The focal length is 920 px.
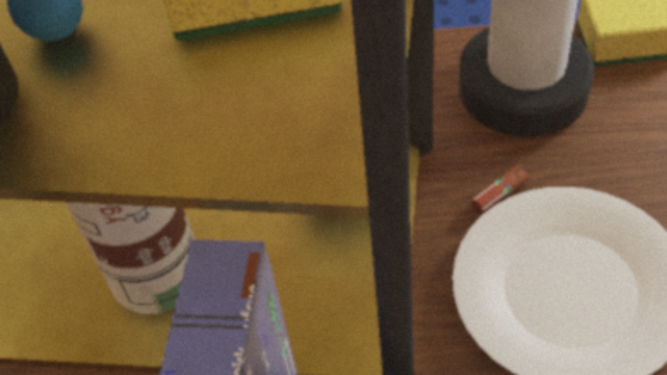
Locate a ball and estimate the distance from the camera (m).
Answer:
[45,4], 0.521 m

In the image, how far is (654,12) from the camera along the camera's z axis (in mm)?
766

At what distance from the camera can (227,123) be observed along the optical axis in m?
0.501

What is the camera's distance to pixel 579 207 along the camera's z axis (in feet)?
2.230

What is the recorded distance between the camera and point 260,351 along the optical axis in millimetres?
472

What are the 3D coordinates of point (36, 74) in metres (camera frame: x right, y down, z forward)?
(-0.164, -0.063, 0.535)

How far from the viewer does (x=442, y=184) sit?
28.28 inches

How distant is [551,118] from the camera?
721 millimetres

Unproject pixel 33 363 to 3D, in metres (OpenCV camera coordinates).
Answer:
(-0.203, 0.121, 0.648)

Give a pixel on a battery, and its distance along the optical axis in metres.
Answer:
(498, 190), 0.694 metres

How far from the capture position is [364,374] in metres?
0.613

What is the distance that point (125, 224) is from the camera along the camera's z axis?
0.569m
